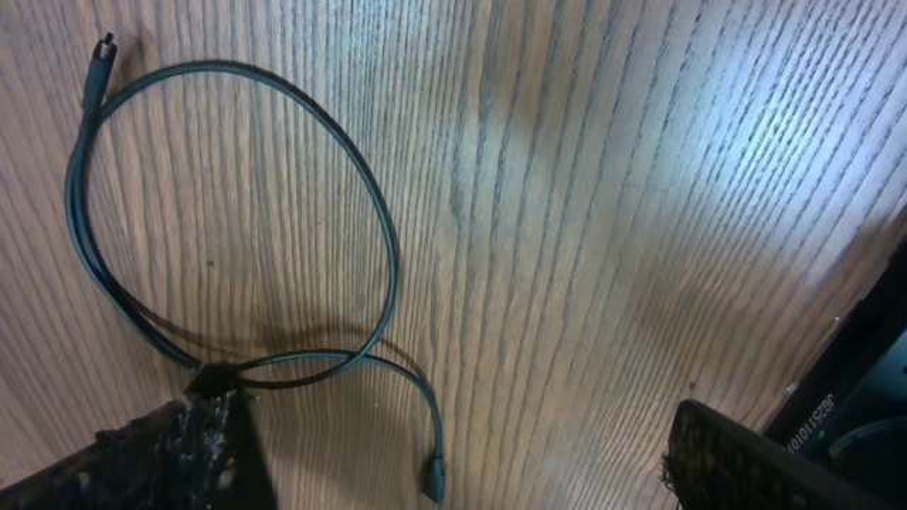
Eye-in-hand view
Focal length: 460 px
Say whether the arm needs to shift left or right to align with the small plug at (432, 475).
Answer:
Left.
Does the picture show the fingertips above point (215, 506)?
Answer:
Yes.
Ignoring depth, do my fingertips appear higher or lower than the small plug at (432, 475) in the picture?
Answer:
Higher.
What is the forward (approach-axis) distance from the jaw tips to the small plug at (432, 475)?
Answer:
14.6 centimetres.
